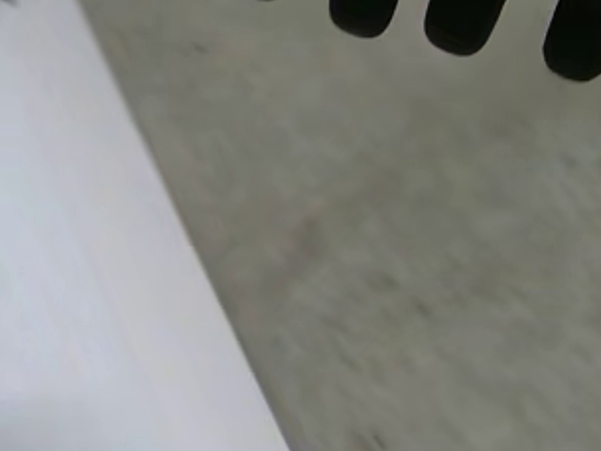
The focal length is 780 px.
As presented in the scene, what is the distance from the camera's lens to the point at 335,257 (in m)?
0.707

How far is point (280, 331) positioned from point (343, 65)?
0.253 metres

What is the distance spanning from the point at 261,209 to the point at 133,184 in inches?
4.84

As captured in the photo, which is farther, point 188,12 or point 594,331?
point 188,12

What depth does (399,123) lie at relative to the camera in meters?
0.696

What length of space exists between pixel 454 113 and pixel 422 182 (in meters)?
0.065

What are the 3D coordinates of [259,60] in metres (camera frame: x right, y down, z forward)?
(-0.041, -0.163, 0.758)

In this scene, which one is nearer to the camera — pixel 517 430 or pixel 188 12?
pixel 517 430

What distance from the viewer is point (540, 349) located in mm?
631

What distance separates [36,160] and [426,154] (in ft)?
1.084

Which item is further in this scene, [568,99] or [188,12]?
[188,12]

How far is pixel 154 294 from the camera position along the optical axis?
2.172ft

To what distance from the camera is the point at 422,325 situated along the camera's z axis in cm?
67.0

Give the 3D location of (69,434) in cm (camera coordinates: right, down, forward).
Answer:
(-14.9, 13.5, 49.8)

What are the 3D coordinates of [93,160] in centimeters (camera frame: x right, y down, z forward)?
(-18.6, -5.9, 69.1)

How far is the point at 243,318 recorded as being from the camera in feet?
2.418

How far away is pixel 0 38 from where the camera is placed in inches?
26.24

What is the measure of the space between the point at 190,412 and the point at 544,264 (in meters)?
0.307

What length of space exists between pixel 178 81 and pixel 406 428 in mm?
406

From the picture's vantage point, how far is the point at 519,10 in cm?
66.4

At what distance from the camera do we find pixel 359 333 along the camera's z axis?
69.1 cm
